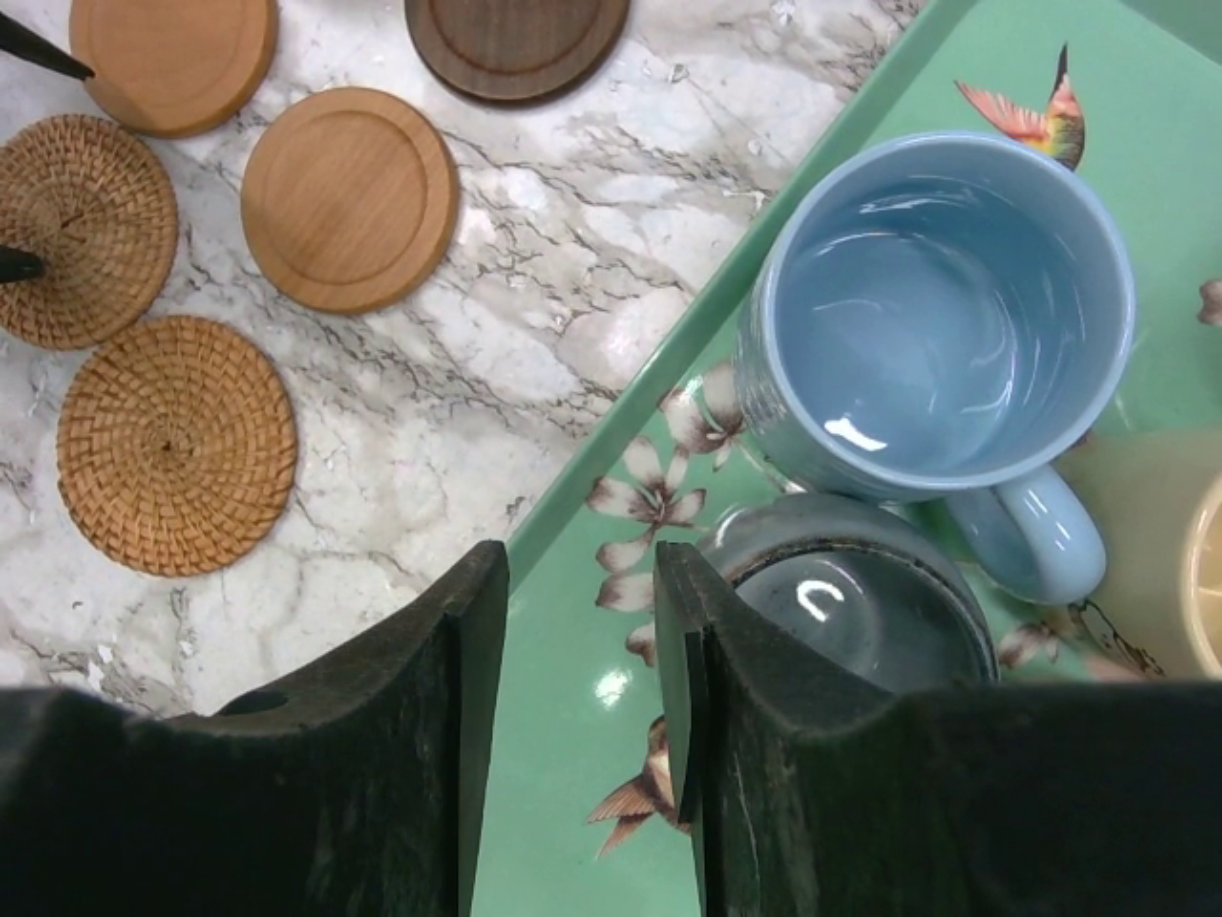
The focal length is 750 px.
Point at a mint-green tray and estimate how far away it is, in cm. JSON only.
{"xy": [579, 705], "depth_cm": 28.5}
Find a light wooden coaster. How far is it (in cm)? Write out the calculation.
Position in the image: (350, 186)
Edge pixels: (270, 279), (426, 123)
Apparent size = sqrt((426 - 270)**2 + (279 - 123)**2) = 221 px
Actual size ~ 8.8 cm
Depth = focal length * actual size / apparent size = 750 * 8.8 / 221 = 29.9 cm
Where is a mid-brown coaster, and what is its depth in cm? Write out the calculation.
Position in the image: (176, 447)
Edge pixels: (176, 318), (176, 575)
Apparent size = 575 - 318 = 257 px
Actual size ~ 10.6 cm
Depth = focal length * actual size / apparent size = 750 * 10.6 / 257 = 30.9 cm
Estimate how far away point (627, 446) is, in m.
0.284
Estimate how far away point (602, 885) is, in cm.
28.3
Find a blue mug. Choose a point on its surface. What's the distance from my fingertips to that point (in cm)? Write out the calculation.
Where the fingertips would meet: pixel (580, 554), depth ~ 14.9 cm
Blue mug: pixel (936, 333), depth ~ 26.5 cm
Ahead = object depth - fingertip depth = 26.5 - 14.9 = 11.6 cm
Right of the fingertips ~ 12.1 cm
Down from the fingertips ~ -6.4 cm
Total distance = sqrt(ahead**2 + right**2 + down**2) = sqrt(11.6**2 + 12.1**2 + (-6.4)**2) = 17.9 cm
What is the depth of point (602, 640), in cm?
28.4
